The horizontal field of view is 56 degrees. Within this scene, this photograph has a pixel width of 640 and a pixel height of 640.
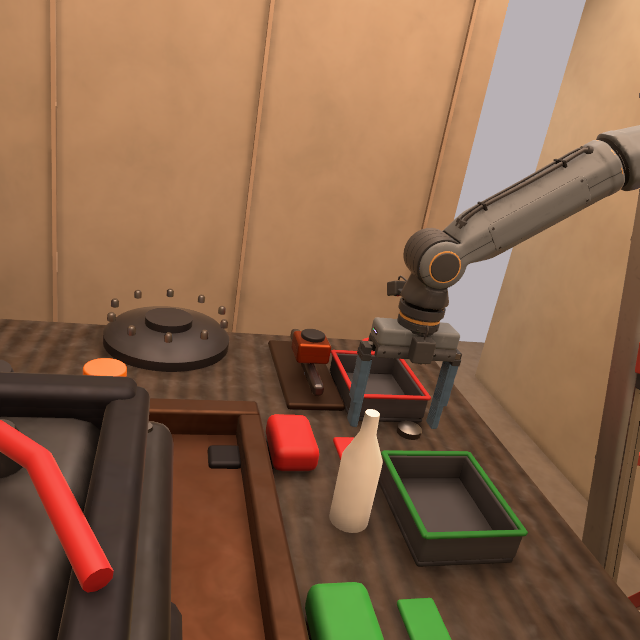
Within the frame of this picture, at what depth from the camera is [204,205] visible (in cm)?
261.6

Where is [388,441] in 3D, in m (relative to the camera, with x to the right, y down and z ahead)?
(0.150, 0.267, 1.307)

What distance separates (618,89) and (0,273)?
2.776 m

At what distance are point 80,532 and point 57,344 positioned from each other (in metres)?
1.102

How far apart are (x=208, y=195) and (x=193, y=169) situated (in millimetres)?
126

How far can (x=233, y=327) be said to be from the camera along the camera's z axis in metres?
2.861

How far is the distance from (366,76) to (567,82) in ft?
3.562

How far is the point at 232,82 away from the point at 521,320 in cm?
187.1

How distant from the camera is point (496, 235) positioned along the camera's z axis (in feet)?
2.714

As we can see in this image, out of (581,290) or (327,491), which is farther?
(581,290)

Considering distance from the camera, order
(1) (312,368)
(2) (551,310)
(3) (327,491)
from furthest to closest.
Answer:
(2) (551,310) → (1) (312,368) → (3) (327,491)

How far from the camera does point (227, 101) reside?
246.3 centimetres

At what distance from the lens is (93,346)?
1.486 m

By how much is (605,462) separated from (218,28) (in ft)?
6.835

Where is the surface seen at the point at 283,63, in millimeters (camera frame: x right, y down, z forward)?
(-150, -1055, 2449)

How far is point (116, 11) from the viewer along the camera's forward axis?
2.252 meters

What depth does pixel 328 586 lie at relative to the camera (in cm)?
84.0

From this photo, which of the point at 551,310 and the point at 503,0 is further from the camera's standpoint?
the point at 551,310

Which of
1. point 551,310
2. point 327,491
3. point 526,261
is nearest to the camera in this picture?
point 327,491

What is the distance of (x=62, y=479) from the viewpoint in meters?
0.515

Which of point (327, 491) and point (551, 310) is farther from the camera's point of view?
point (551, 310)

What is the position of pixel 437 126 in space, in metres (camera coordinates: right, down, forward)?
(0.531, -0.875, 2.691)

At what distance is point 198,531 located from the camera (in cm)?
91.9
